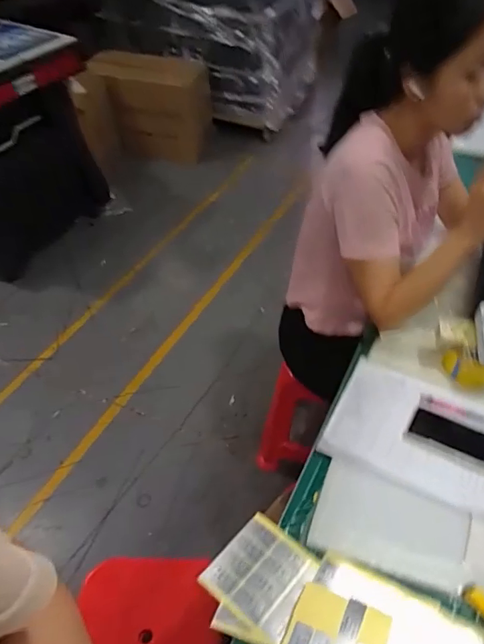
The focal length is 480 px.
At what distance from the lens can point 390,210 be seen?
2.709 feet

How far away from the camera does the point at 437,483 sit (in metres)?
0.685

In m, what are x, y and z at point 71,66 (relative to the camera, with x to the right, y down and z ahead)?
(-0.571, -0.907, 1.991)

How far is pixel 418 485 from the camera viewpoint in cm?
68.9

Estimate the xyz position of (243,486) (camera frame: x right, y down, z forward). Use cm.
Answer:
(2.9, 53.9, 149.9)

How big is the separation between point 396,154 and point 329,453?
0.534 m

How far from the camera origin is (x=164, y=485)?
155.6 cm

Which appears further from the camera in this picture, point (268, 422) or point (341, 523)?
point (268, 422)

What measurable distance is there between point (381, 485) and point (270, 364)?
3.697 feet

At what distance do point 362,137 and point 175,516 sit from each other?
1181 mm

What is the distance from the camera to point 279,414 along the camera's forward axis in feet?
5.082

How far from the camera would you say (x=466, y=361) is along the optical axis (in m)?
0.837

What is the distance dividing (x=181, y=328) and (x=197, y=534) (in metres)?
0.918

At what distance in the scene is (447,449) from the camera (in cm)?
71.8

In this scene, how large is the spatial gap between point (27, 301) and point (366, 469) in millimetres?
1853

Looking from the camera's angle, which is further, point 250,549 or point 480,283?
point 480,283

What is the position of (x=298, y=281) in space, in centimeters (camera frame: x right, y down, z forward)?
(15.5, -8.4, 113.8)

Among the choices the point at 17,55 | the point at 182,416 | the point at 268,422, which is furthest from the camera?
the point at 17,55

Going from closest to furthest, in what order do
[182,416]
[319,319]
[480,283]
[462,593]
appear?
[462,593] → [480,283] → [319,319] → [182,416]

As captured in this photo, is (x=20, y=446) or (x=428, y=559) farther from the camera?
(x=20, y=446)

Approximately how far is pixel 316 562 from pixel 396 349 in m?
0.438

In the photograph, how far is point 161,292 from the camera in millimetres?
2532

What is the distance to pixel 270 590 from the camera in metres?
0.610
